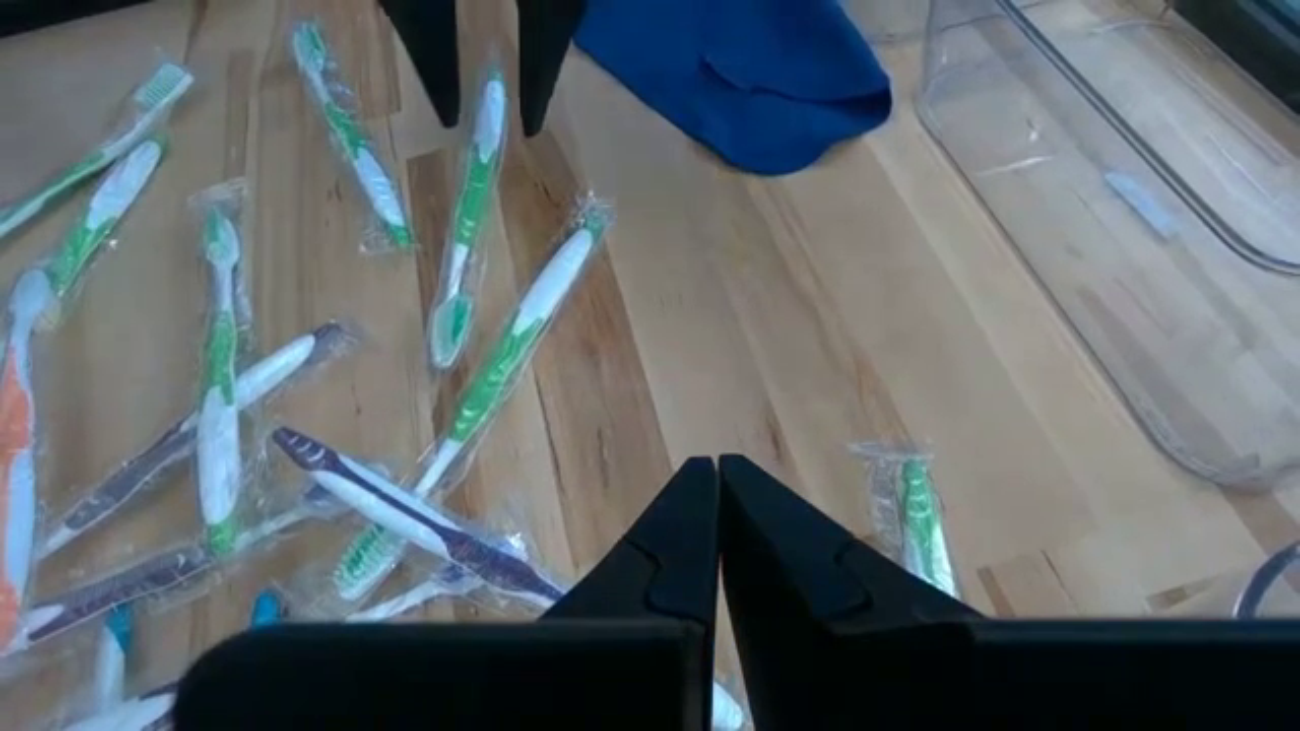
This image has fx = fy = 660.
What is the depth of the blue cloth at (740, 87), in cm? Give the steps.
Physical size ≈ 13.3 cm
Opposite edges: (626, 87), (888, 87)
Size in pixels = 888 - 626 = 262 px
Distance = focal length * physical size / size in pixels = 660 * 13.3 / 262 = 33.5 cm
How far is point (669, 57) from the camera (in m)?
0.354
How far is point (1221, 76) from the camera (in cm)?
31.2
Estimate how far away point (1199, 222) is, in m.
0.273
